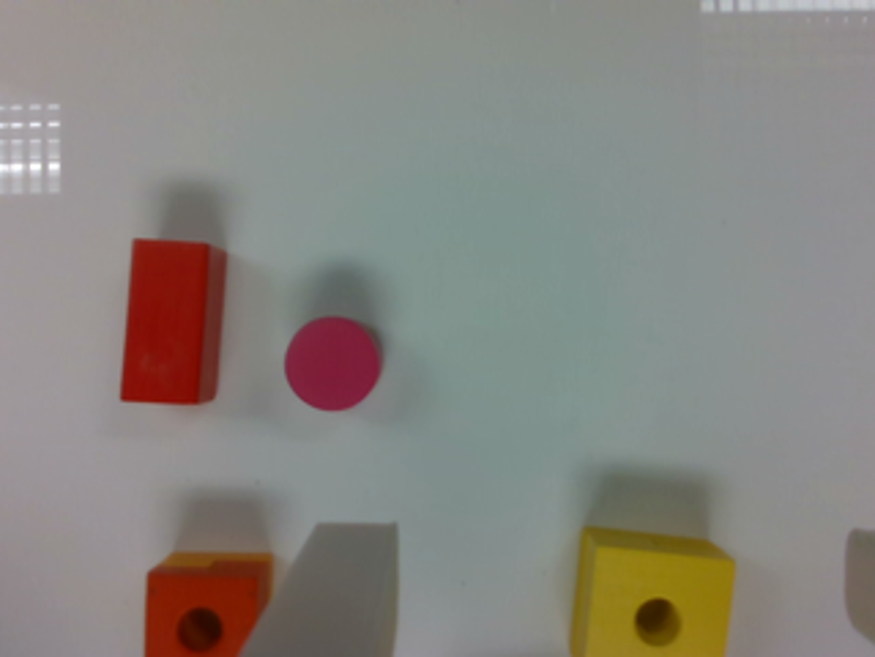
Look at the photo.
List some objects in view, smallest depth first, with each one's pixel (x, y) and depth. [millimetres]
- yellow block with hole: [638, 595]; 293 mm
- orange block with hole: [198, 603]; 297 mm
- red rectangular block: [176, 291]; 305 mm

